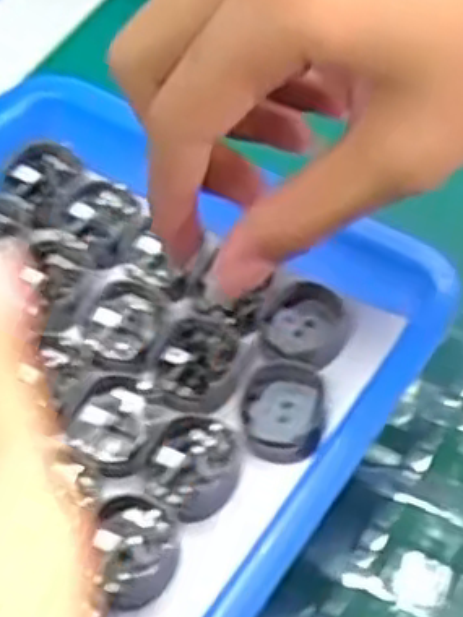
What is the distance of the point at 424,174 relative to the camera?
24.7cm

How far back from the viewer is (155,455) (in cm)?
28.3

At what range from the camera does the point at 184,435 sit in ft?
0.940

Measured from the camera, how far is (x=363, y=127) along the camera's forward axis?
0.242 metres

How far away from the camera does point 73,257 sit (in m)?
0.332

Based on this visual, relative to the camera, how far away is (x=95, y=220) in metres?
0.338

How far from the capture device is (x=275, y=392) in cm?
29.6

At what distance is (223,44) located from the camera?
0.777ft

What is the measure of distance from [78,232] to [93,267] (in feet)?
0.044

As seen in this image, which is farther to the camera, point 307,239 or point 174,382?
point 174,382

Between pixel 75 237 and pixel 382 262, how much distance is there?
10.0 cm

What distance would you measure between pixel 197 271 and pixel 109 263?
31 millimetres

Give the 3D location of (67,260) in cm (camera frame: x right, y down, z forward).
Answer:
(-5.2, -1.5, 33.1)

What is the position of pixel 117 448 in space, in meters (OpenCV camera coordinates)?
(-0.032, 0.040, 0.286)

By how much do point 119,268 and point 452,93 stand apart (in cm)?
13.0

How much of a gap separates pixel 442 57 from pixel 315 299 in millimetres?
101

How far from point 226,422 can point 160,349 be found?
0.112 feet

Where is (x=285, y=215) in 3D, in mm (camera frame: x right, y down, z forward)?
(14, -24, 260)

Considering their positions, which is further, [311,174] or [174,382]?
[174,382]

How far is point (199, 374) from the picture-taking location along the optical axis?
0.984 ft
